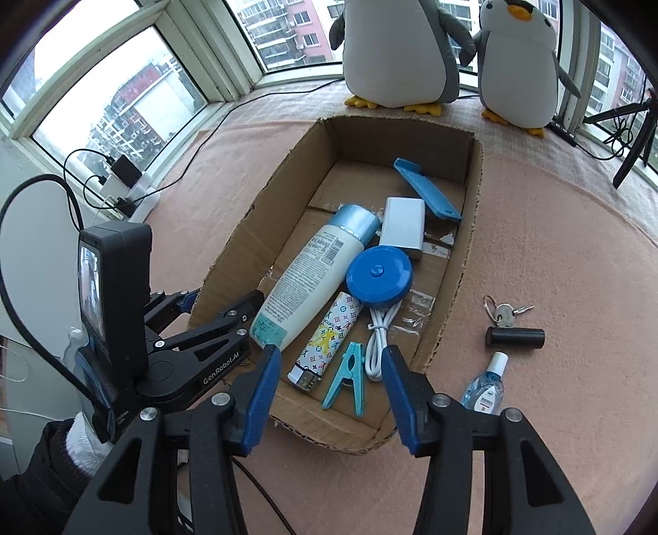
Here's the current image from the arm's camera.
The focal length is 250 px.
Between the surface at (233, 316) and the surface at (118, 278), the one that comes first in depth is the surface at (118, 278).
The surface at (355, 420) is at a depth of 173 millimetres.
The real-world distance between the surface at (436, 207) and the surface at (355, 420) is approximately 179 millimetres.
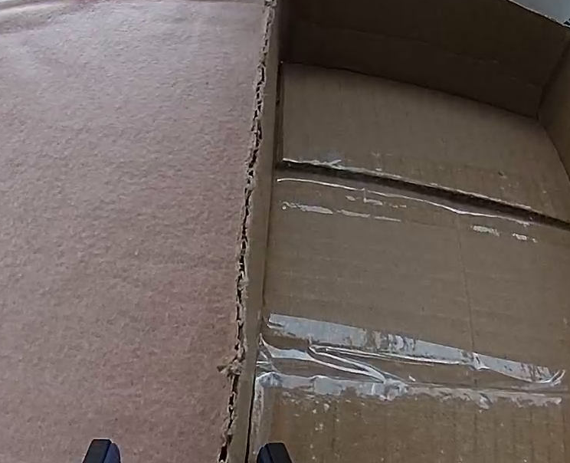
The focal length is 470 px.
Between the surface at (122, 210) and the surface at (116, 352), the one that comes first in depth is the surface at (116, 352).
The surface at (10, 332) is at a depth of 137 millimetres.
The real-world distance between the surface at (316, 398) and the surface at (122, 210) is approximately 100 millimetres.
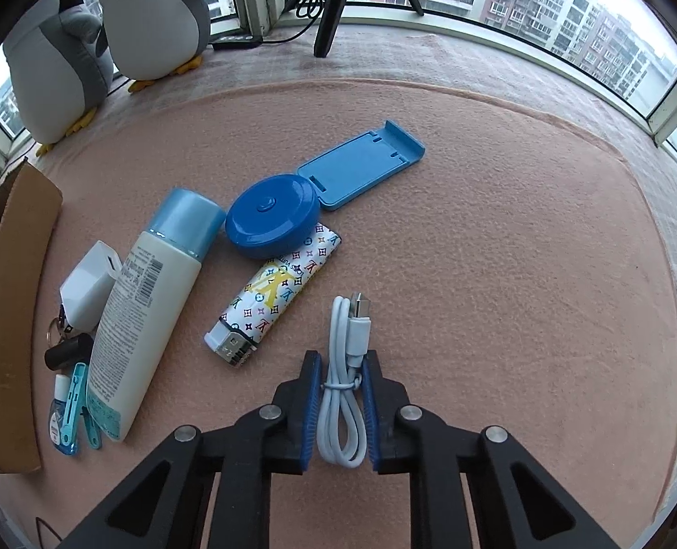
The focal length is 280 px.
Between the surface at (352, 322) and the surface at (242, 183), the one that comes first in depth is the surface at (352, 322).
The surface at (415, 321) is at a depth of 134 millimetres.
The real-world distance between the surface at (445, 396) and the surface at (420, 304) is approximately 49 millimetres.
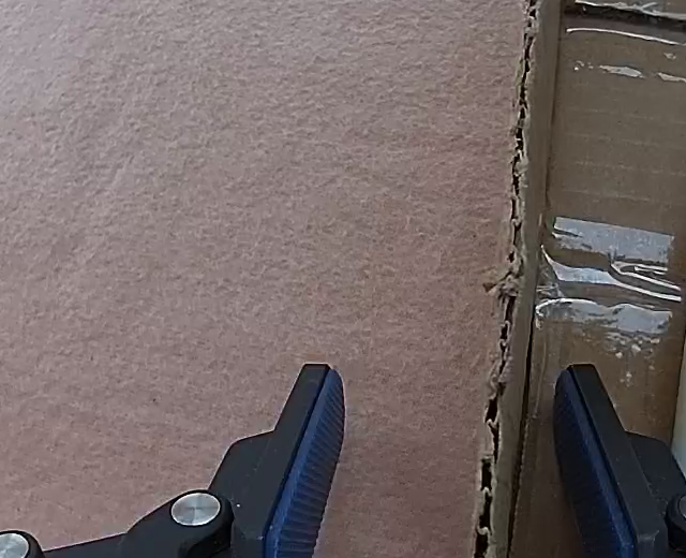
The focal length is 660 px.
Between the surface at (48, 115) and the surface at (475, 439), the one that comes first in depth is the surface at (475, 439).
The surface at (193, 55) is at a depth of 183 millimetres.
The real-world distance between the surface at (193, 55) and the surface at (98, 70) is approximately 32 millimetres.
